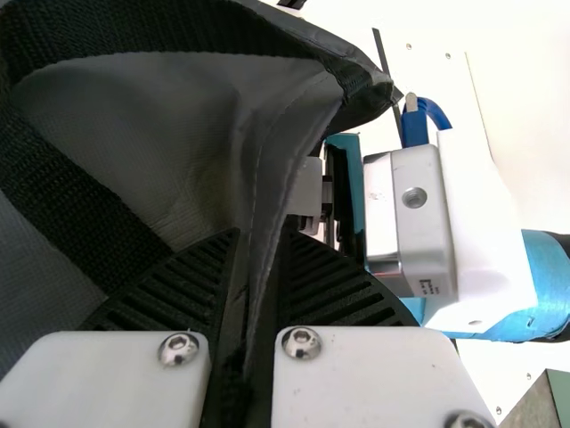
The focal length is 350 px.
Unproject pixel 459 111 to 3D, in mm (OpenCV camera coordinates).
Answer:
(351, -195, 695)

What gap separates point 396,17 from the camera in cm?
56.6

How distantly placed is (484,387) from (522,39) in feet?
2.15

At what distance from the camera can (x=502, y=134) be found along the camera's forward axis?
724 mm

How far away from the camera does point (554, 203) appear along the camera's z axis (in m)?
0.67

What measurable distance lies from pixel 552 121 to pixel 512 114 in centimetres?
7.3

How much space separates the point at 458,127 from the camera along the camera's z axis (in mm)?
681

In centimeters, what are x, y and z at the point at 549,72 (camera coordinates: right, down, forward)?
(49.6, -25.5, 64.6)

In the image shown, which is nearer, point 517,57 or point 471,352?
point 471,352

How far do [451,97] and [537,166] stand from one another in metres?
0.22

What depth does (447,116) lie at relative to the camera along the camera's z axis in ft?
2.19

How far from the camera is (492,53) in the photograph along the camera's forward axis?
2.356 feet

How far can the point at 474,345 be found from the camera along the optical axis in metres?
0.60

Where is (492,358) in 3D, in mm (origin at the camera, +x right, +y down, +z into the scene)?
(375, 270, 623)

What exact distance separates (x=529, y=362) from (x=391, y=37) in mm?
693

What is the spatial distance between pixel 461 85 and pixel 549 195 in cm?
28.0

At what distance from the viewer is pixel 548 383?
7.363ft

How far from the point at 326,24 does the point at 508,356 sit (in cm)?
67.9

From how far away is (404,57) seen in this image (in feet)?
2.01
